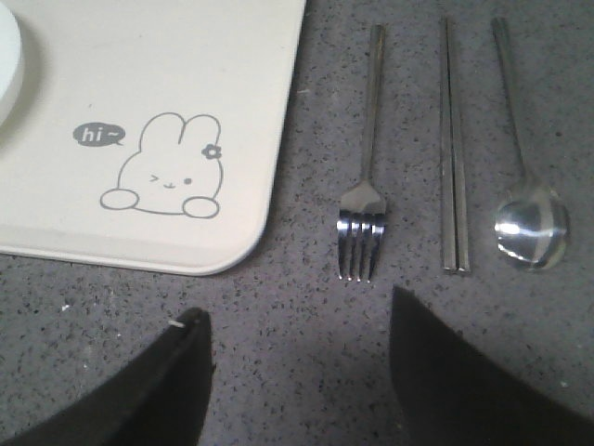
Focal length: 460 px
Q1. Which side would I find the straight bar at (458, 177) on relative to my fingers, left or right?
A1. Right for the straight bar at (458, 177).

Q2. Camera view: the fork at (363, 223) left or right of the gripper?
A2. Right, no doubt.

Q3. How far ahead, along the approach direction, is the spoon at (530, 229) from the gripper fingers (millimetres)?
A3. Around 124 millimetres forward.

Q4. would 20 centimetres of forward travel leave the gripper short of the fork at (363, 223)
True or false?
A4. False

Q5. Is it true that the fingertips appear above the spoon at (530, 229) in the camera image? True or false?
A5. False.

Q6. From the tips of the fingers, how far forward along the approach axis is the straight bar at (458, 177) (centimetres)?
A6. 15 centimetres from the fingertips.

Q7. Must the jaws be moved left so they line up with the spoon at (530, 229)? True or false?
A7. False

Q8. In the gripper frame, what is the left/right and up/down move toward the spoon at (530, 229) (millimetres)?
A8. Shift 119 millimetres right and 21 millimetres down.

